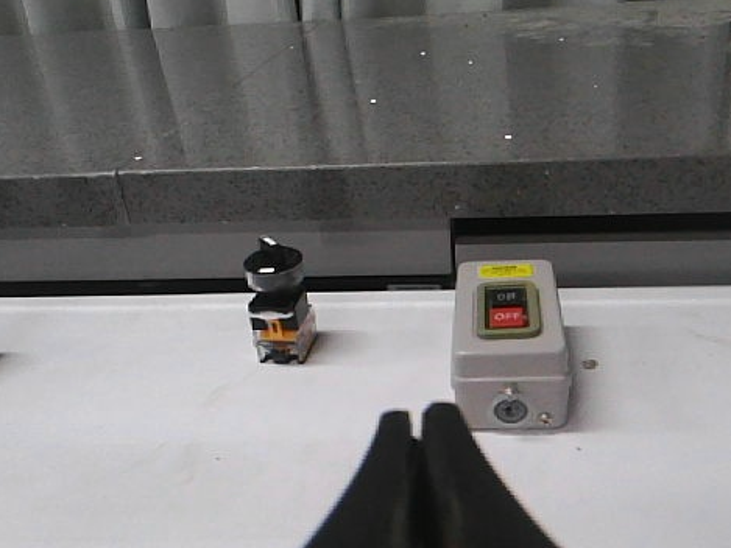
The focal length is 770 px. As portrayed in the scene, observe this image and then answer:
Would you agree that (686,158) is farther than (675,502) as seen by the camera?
Yes

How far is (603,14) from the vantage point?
0.918 meters

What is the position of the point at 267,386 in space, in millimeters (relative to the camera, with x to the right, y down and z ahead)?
(-57, 65, 452)

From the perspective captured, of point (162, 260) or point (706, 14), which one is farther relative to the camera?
point (706, 14)

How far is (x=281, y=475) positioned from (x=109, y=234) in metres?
0.259

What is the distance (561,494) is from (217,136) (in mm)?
373

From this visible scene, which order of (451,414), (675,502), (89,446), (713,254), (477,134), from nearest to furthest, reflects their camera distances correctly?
(451,414), (675,502), (89,446), (713,254), (477,134)

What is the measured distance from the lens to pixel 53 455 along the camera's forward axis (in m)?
0.417

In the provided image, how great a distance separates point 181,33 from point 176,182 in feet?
1.995

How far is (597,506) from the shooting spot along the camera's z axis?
0.341 meters

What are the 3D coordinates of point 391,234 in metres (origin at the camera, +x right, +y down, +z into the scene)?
(0.018, -0.027, 0.528)

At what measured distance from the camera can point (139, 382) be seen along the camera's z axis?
47.1 cm

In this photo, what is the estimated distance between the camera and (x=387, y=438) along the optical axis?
0.101 m

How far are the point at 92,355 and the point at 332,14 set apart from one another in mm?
710

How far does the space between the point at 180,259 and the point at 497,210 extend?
0.233m

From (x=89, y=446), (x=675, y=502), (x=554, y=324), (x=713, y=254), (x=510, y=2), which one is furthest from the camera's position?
(x=510, y=2)

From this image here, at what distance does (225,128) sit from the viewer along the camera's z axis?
60.4 centimetres

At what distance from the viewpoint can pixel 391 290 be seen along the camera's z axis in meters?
0.545

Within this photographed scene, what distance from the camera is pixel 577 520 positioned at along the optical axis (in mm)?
335

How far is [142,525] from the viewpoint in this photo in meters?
0.364

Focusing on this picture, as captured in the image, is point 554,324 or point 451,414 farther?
point 554,324

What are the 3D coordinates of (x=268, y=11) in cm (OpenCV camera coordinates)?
(-13.4, -36.6, 107.5)

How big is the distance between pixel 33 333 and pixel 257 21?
2.240 feet
